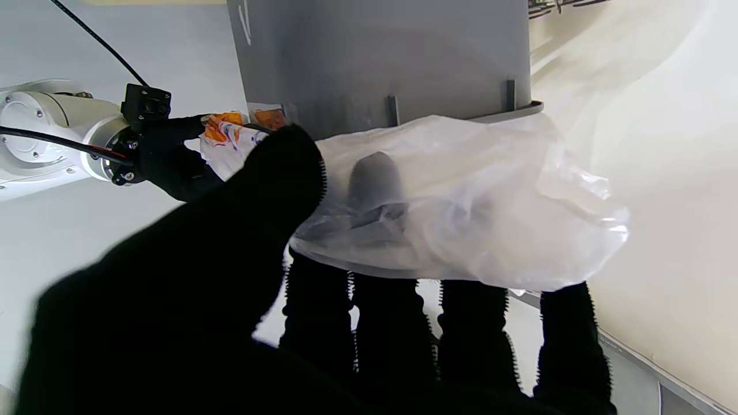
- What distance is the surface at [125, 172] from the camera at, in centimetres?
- roughly 33.6 cm
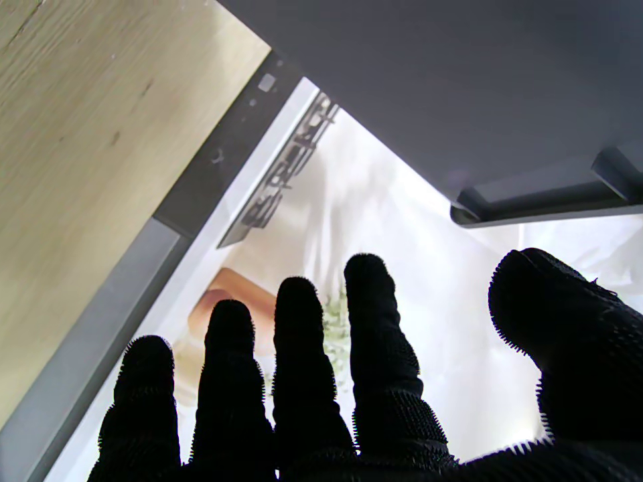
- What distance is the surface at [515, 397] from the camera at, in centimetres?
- roughly 53.9 cm
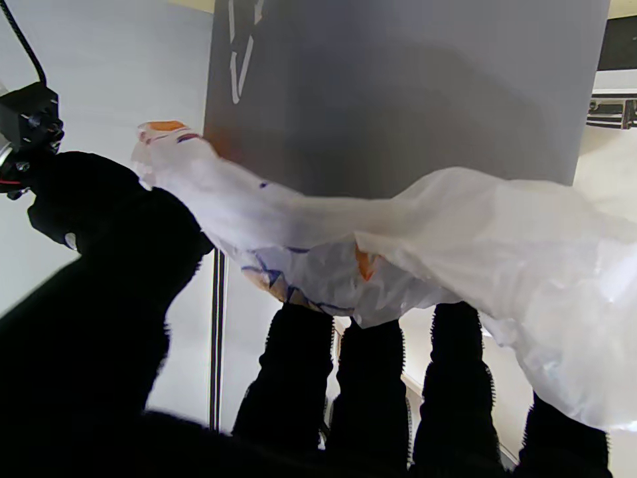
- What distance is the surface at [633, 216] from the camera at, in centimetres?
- roughly 41.4 cm
